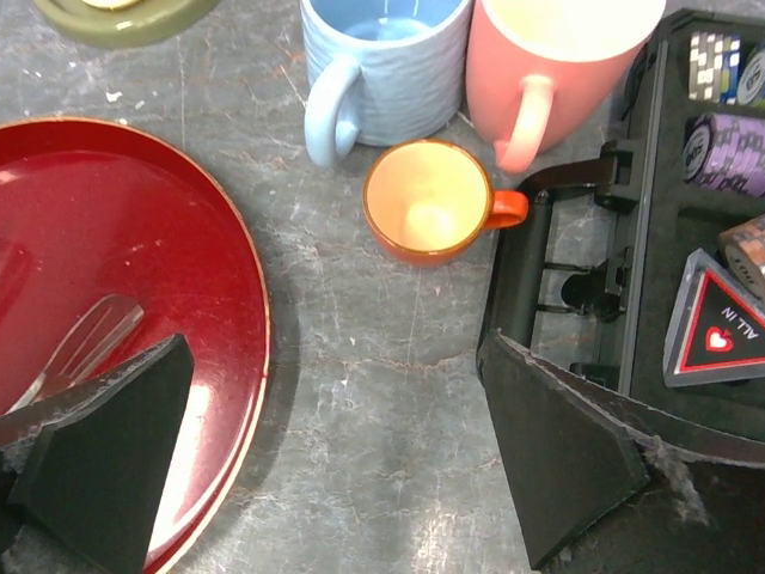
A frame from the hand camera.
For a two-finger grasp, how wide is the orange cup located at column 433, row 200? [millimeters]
approximately 65 mm

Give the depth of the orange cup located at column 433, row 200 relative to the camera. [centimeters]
approximately 26.6 cm

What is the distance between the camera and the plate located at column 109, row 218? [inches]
approximately 13.0 in

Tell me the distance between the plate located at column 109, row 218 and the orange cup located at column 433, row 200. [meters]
approximately 0.207 m

